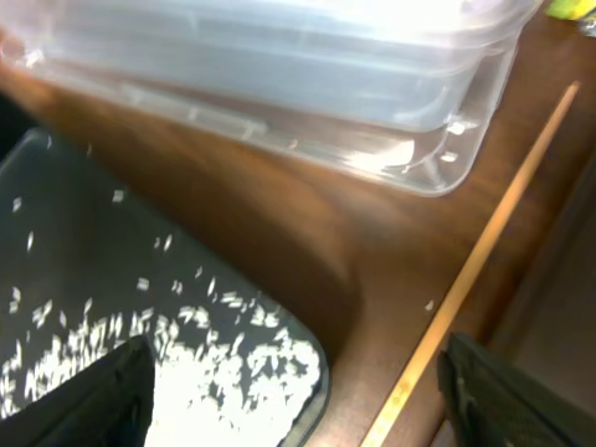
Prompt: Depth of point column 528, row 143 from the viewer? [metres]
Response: About 0.203m

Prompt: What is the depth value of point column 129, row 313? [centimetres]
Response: About 21.7cm

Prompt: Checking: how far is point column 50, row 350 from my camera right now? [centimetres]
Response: About 22.0cm

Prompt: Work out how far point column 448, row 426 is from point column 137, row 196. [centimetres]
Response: About 20.0cm

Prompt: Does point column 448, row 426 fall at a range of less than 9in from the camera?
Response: Yes

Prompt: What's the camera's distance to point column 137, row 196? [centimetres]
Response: About 23.6cm

